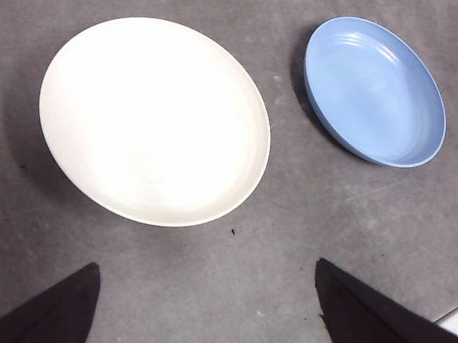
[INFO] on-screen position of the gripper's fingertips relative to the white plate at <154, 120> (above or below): Below
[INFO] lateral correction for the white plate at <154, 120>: Left: 5.3 cm
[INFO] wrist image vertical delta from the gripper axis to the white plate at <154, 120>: Up: 0.8 cm
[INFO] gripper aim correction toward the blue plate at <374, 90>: Right: 20.7 cm, up: 2.2 cm
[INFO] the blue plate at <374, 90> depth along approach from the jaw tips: 36.5 cm
